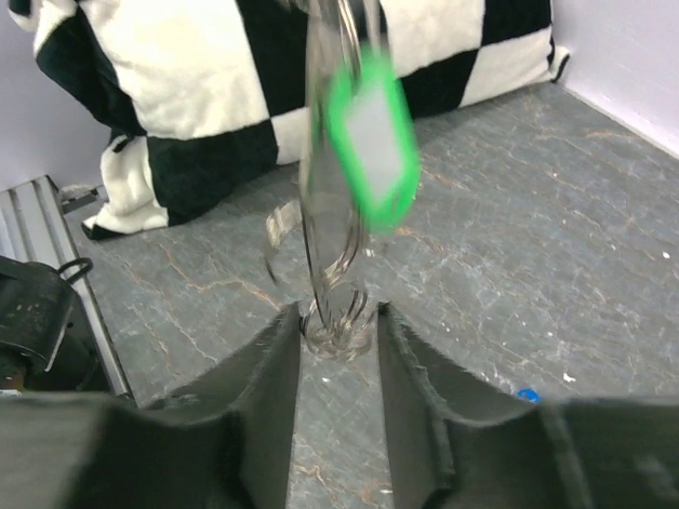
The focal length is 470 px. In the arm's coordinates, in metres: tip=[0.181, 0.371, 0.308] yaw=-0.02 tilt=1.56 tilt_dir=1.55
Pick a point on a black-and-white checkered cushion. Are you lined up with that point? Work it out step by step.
Black-and-white checkered cushion: pixel (182, 70)
Going straight down, the gripper lands at: (357, 506)
Error right in the picture: about -0.158 m
Error up in the picture: about 0.338 m
Picture right, in the arm's axes = (cos(yaw), sin(yaw)) = (cos(-0.02), sin(-0.02)) = (1.000, -0.020)
Picture up, in the arm's axes = (-sin(yaw), cos(yaw)) = (0.020, 1.000)
Move = error right * picture right + error up * picture up = -0.158 * (1.000, -0.020) + 0.338 * (0.020, 1.000) = (-0.151, 0.341) m
Goal = tip + move = (0.181, 0.371) + (-0.151, 0.341) = (0.030, 0.712) m
Distance to move = sqrt((-0.151)^2 + 0.341^2) = 0.373 m
Lined up (within 0.02 m)? 0.373 >= 0.02, so no
